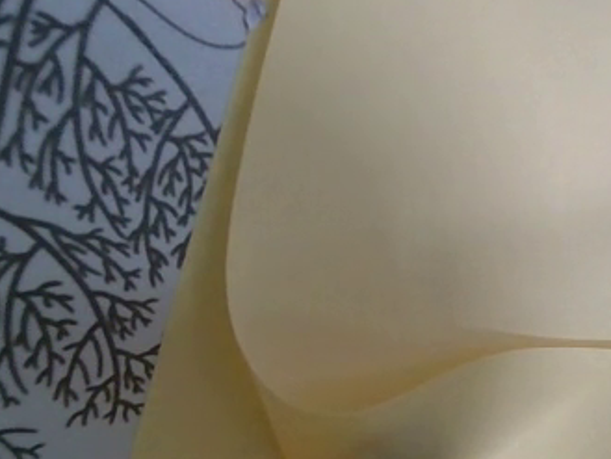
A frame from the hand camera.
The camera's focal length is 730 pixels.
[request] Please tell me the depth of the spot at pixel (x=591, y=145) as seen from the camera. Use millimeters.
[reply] 89 mm.
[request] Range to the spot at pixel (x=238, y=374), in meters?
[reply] 0.075 m.
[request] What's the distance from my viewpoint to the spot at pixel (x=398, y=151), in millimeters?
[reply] 75 mm.
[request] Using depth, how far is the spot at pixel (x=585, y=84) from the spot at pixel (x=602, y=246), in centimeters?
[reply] 2.5 cm.
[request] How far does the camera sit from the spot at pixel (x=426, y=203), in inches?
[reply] 3.1 in.
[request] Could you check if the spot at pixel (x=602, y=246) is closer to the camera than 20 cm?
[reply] Yes.
